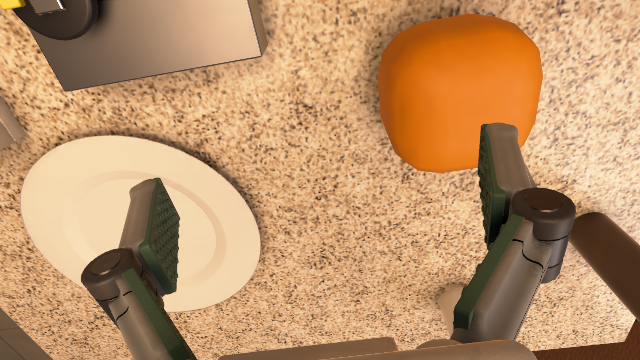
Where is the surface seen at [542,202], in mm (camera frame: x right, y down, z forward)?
(62, 6, 99)

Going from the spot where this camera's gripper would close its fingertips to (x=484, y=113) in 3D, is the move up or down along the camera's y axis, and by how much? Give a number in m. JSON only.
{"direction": "up", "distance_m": 0.049}

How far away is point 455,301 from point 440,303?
3.1 cm

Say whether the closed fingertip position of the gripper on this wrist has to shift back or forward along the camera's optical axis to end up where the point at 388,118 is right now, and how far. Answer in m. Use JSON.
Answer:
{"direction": "forward", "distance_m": 0.161}

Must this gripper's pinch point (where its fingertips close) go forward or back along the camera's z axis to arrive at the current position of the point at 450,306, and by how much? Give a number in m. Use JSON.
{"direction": "forward", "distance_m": 0.382}

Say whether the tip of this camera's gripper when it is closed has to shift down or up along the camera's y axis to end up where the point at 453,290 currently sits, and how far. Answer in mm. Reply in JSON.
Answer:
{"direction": "down", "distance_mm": 177}

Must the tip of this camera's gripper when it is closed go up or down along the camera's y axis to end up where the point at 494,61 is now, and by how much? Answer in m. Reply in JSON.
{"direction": "up", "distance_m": 0.085}

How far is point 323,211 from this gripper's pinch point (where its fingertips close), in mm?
335

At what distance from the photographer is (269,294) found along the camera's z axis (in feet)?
1.91

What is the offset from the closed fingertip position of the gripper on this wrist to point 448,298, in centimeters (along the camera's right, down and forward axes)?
(20.2, 18.8, 39.3)

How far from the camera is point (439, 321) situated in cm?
62.4

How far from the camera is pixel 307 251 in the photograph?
1.740ft

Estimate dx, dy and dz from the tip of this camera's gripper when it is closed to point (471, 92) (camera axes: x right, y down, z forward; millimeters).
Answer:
(116, -64, 109)

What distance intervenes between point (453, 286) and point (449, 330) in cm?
6.9

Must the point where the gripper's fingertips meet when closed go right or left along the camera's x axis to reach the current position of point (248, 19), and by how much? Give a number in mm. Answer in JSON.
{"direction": "left", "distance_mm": 63}

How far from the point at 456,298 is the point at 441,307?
3.2cm

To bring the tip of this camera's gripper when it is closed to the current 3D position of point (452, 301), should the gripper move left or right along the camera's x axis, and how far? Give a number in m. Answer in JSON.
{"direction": "right", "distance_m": 0.205}

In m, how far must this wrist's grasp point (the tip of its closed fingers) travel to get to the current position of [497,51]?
0.19

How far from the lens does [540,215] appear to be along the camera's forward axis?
9.5 centimetres

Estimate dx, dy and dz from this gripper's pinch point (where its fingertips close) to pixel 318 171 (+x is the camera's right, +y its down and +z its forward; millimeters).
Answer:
(-1, -8, 296)
